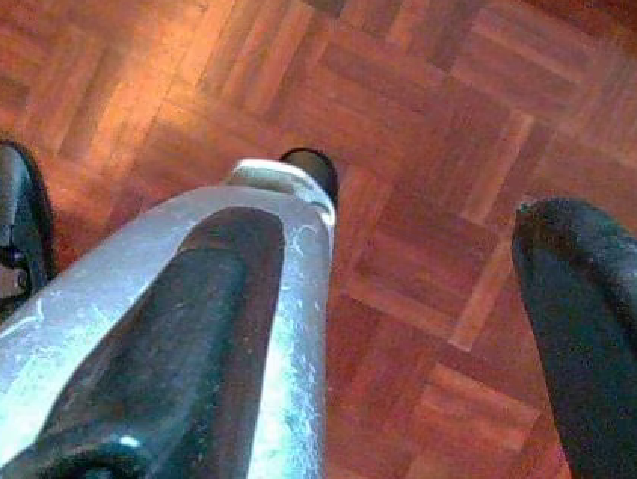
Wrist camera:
In this image, the depth of pixel (372, 476) is roughly seventy-two centimetres.
Relative to the camera, pixel (239, 132) sits at a depth of sixty-five centimetres.
Along the camera's viewing axis, pixel (420, 375) is sixty-nine centimetres out.
